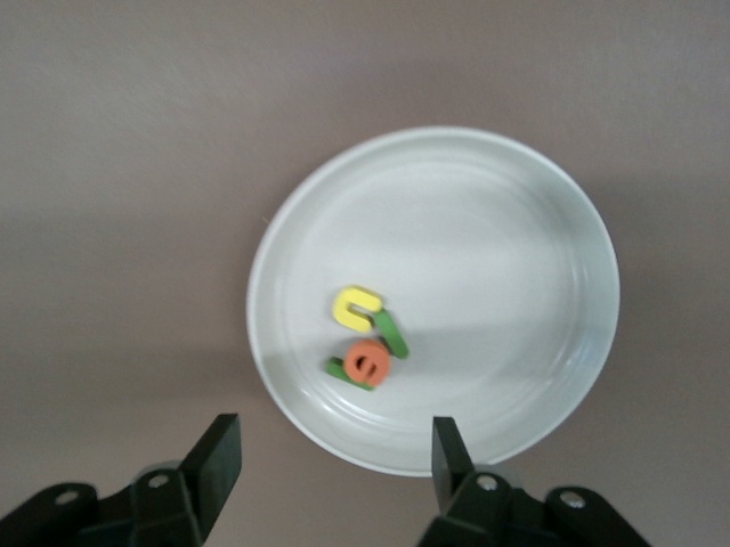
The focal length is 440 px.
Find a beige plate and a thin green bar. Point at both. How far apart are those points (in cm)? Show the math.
Beige plate: pixel (513, 205), depth ≈ 23.7 cm
Thin green bar: pixel (390, 334), depth ≈ 25.6 cm
Difference across the image ≈ 9.7 cm
Depth difference = 25.6 - 23.7 = 1.9 cm
Straight-line distance = sqrt(difference across the image^2 + depth difference^2) = sqrt(9.7^2 + 1.9^2) = 9.9 cm
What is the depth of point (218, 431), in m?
0.140
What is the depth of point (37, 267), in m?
0.252
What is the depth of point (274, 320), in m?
0.245
